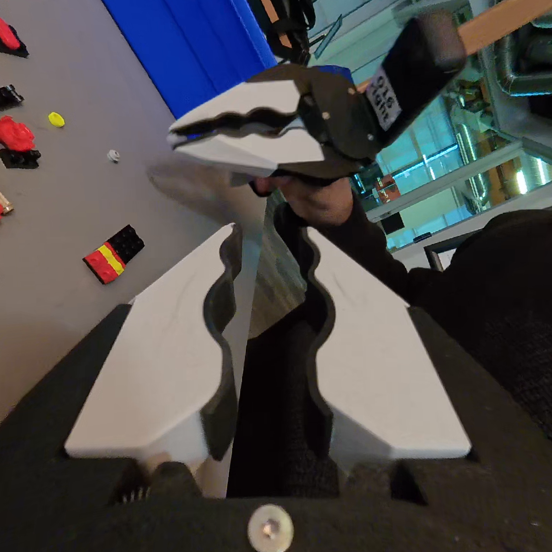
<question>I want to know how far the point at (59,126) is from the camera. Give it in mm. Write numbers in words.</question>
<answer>Two hundred ten millimetres</answer>
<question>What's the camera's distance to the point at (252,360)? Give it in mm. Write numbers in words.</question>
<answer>Three hundred twenty millimetres</answer>
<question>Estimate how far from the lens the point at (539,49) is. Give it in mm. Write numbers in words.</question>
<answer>Three thousand nine millimetres</answer>
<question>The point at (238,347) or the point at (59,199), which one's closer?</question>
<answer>The point at (59,199)</answer>
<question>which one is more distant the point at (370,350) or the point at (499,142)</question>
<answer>The point at (499,142)</answer>
